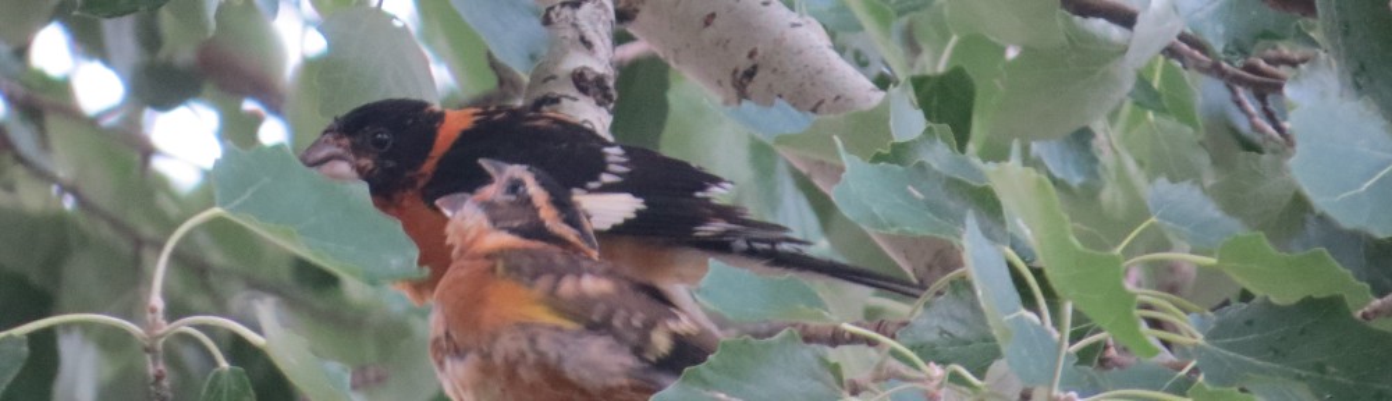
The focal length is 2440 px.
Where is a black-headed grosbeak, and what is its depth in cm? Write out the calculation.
Pixel: (589, 170)
Opposite edges: (322, 137), (919, 287)
Span in pixels = √((919 − 322)² + (287 − 137)²) = 616 px
Real span ≈ 19.2 cm
Depth = focal length × real span ÷ span in pixels = 2440 × 19.2 ÷ 616 = 76.1 cm
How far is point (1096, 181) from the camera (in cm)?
85.7
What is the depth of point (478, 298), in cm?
57.6
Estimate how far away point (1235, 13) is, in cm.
63.7
